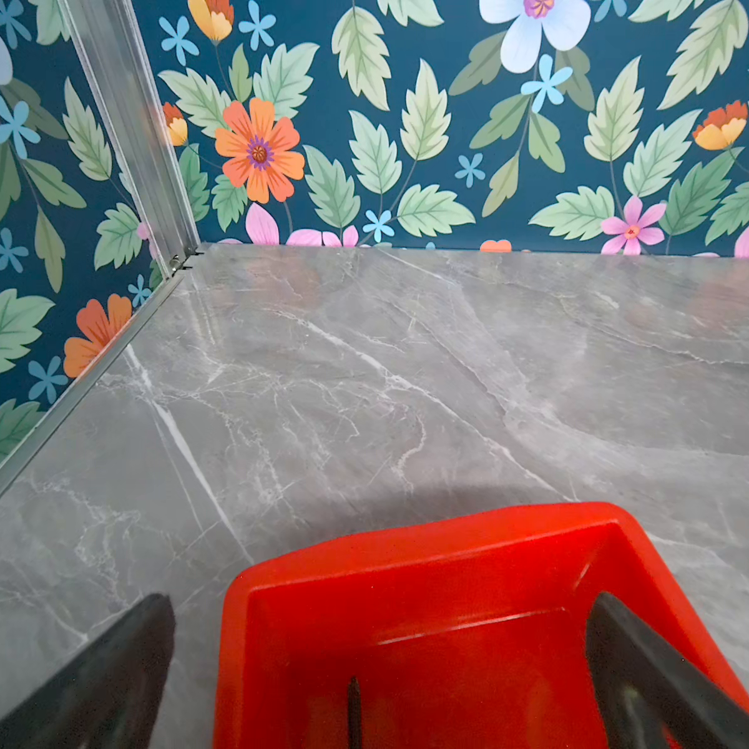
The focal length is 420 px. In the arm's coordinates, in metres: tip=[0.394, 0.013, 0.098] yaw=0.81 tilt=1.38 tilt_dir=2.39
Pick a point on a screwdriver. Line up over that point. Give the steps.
Screwdriver: pixel (353, 714)
Going straight down, the gripper lands at: (392, 731)
Error right in the picture ≈ -0.014 m
Error up in the picture ≈ 0.005 m
Picture right, in the arm's axes = (cos(yaw), sin(yaw)) = (cos(0.81), sin(0.81)) = (0.689, 0.724)
Picture up, in the arm's axes = (-sin(yaw), cos(yaw)) = (-0.724, 0.689)
Move = error right · picture right + error up · picture up = -0.014 · (0.689, 0.724) + 0.005 · (-0.724, 0.689) = (-0.013, -0.007) m
New position = tip + move = (0.394, 0.013) + (-0.013, -0.007) = (0.381, 0.006) m
Length of the move = √((-0.013)² + (-0.007)²) = 0.015 m
Already lined up (within 0.02 m)? 0.015 < 0.02, so yes
